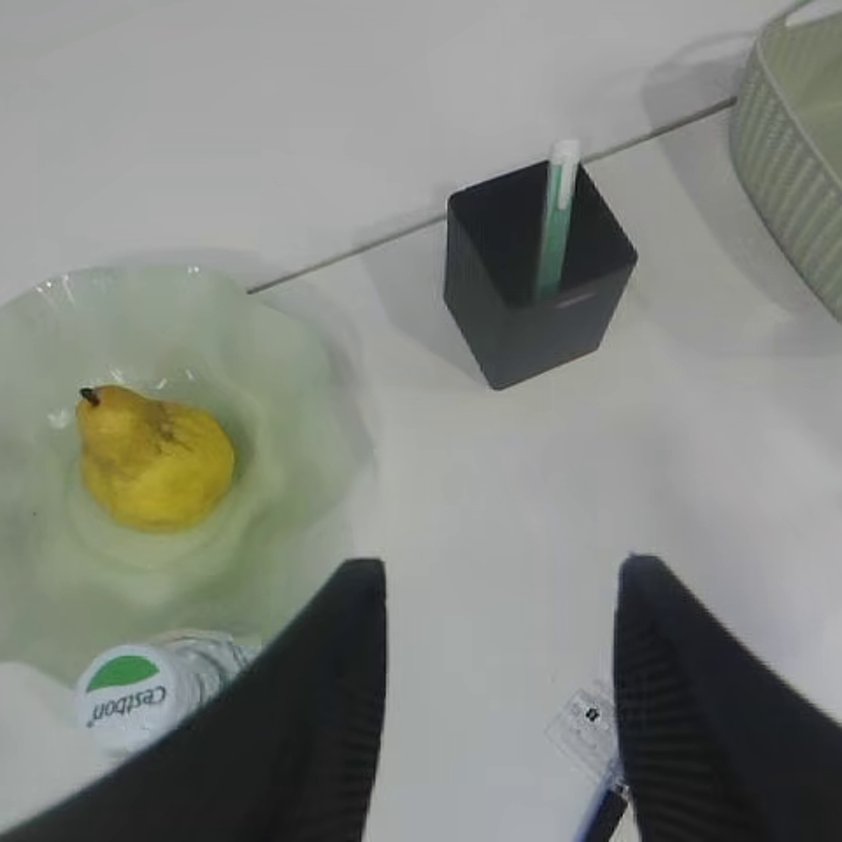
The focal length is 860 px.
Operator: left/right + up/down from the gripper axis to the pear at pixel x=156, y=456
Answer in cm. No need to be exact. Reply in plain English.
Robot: To center the pear at pixel x=156, y=456 on the tool axis, the gripper moves 16 centimeters left and 10 centimeters down.
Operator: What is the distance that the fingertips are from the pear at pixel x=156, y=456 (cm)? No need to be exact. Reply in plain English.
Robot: The separation between the fingertips and the pear at pixel x=156, y=456 measures 33 centimeters.
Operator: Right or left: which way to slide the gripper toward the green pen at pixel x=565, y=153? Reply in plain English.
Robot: The green pen at pixel x=565, y=153 is positioned to the gripper's right.
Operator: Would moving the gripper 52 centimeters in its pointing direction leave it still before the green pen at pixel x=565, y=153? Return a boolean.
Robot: False
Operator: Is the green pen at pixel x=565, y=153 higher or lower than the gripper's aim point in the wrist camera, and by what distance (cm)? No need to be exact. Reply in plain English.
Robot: From the hand camera's perspective, the green pen at pixel x=565, y=153 is offset from the gripper centerline by 3 centimeters up.
